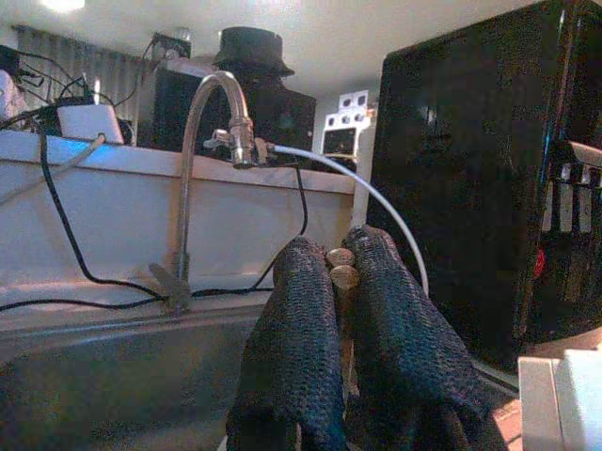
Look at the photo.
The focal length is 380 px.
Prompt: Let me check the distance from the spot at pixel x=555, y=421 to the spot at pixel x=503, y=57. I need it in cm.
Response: Around 47.3 centimetres, point to point.

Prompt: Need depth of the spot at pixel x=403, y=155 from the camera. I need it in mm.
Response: It's about 602 millimetres away.

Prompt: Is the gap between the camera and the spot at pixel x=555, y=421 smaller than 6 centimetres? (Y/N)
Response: N

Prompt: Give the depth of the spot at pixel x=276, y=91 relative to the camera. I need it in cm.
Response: Roughly 71.5 centimetres from the viewpoint.

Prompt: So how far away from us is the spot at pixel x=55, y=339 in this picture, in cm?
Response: Somewhere near 44.0 centimetres.

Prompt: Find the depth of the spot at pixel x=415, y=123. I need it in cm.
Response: It's 58.1 centimetres away.

